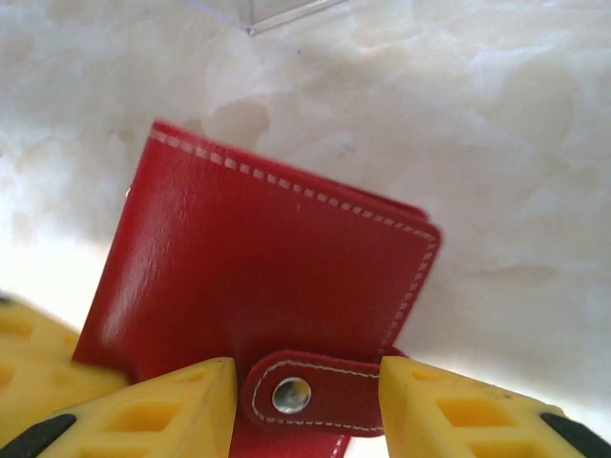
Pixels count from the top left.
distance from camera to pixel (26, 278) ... 7.8 in.
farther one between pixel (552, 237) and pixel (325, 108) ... Pixel (325, 108).
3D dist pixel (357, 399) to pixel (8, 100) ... 9.0 in.
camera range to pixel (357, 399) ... 3.8 in.
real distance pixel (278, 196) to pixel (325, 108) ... 2.5 in.
